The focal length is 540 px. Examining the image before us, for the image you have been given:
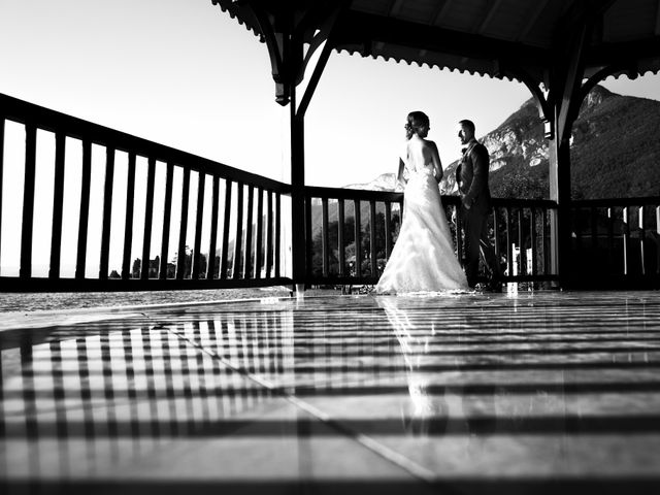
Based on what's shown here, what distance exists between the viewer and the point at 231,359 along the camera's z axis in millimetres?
1111

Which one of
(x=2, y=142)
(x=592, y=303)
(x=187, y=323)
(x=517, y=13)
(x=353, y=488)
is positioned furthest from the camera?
(x=517, y=13)

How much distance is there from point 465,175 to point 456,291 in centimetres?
147

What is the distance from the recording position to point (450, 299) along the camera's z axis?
3990 mm

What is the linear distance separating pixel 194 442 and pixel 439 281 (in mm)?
4829

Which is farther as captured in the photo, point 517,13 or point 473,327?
point 517,13

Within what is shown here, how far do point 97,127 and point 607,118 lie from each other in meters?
77.7

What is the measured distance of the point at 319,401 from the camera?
679mm

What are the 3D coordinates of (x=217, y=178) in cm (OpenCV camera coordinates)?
(-94, -57, 447)

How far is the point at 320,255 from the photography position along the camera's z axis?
34062 mm

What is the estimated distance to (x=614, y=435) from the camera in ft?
1.58

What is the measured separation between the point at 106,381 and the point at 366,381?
43cm

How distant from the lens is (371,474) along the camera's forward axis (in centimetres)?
39

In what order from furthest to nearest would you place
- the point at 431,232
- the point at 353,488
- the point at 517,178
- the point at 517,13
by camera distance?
1. the point at 517,178
2. the point at 517,13
3. the point at 431,232
4. the point at 353,488

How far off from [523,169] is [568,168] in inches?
2787

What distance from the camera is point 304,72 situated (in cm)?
560

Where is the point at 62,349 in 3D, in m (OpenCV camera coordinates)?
(-0.68, 0.26, 1.37)

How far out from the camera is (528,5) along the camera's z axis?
21.0ft

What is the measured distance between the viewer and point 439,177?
562cm

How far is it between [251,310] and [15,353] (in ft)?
5.50

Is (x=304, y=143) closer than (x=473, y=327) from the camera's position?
No

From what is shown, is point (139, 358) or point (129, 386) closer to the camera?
point (129, 386)

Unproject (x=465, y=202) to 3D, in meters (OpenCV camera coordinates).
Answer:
(1.47, -0.49, 5.80)
